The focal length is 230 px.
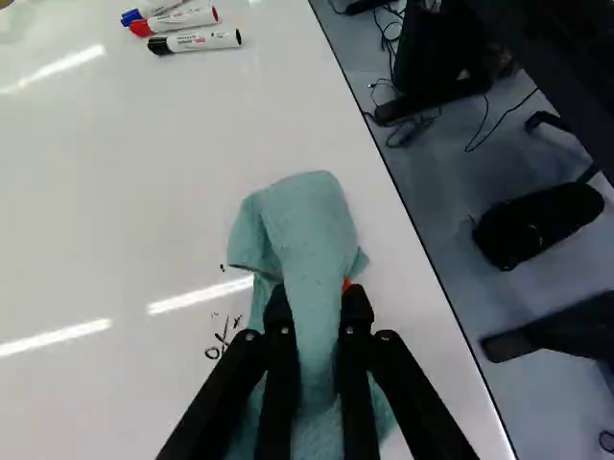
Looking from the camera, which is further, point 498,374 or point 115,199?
point 498,374

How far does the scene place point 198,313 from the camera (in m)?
0.21

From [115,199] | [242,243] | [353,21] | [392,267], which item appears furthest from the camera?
[353,21]

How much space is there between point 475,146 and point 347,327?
4.222 ft

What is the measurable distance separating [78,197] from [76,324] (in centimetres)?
13.2

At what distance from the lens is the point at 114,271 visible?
0.22m

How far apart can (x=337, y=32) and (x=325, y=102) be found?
4.785 feet

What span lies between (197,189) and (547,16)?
0.62m

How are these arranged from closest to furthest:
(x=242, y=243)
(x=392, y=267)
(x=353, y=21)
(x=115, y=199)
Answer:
1. (x=242, y=243)
2. (x=392, y=267)
3. (x=115, y=199)
4. (x=353, y=21)

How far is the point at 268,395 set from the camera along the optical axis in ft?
0.31

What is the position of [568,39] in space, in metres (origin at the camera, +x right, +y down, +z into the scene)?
(0.417, -0.330, 0.350)

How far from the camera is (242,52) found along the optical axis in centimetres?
28.2

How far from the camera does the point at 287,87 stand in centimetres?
26.6

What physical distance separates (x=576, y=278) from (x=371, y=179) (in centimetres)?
123.1

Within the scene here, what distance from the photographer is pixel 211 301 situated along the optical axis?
209 mm

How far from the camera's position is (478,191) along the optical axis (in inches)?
40.08

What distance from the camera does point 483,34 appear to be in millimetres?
912

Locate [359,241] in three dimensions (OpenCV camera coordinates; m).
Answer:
(0.041, 0.002, 0.218)

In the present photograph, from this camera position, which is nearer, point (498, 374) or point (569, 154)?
point (498, 374)

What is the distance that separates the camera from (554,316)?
863 mm

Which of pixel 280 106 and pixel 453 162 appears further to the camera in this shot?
pixel 453 162

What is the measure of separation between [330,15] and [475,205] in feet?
4.44

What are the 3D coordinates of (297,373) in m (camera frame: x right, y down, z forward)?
(-0.009, 0.068, 0.115)
